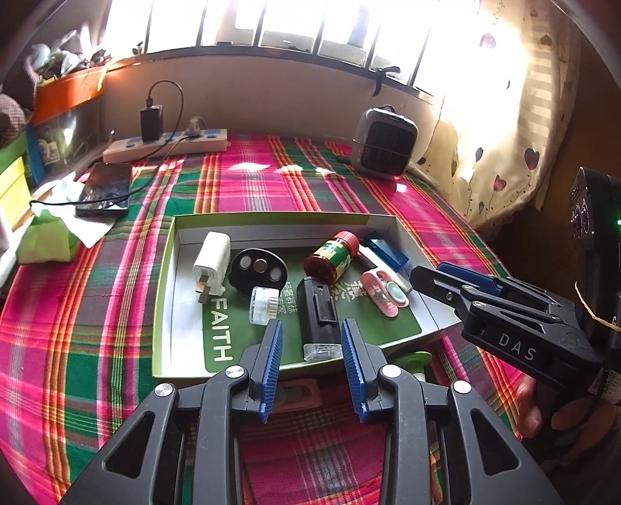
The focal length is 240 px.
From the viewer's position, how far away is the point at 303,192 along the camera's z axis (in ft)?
1.090

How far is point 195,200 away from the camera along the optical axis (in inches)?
10.56

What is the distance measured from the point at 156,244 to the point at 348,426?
235mm

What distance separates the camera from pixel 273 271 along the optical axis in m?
0.193

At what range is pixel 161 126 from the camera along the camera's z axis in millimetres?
342

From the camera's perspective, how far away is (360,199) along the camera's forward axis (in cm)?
35.6

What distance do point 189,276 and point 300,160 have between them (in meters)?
0.323

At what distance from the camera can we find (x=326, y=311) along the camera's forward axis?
0.568ft

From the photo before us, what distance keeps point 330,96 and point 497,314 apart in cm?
59.1

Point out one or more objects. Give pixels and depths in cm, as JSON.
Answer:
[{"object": "pink clip", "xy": [384, 293], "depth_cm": 20.3}, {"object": "black round disc", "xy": [257, 269], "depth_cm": 18.2}, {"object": "small white cap", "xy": [264, 305], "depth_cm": 15.9}, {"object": "white plug adapter", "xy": [211, 262], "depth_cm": 16.4}, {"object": "tray", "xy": [271, 219], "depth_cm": 22.6}]

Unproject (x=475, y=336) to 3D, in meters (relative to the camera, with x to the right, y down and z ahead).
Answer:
(0.078, 0.034, 0.090)

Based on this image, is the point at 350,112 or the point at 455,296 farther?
the point at 350,112

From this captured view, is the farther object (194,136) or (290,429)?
(194,136)

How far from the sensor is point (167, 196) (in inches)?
10.14

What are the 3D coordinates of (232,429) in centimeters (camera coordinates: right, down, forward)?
(-2.2, 4.6, 5.3)

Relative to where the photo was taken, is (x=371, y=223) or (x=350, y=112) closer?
(x=371, y=223)

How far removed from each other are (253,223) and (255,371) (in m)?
0.166

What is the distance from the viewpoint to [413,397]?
6.2cm
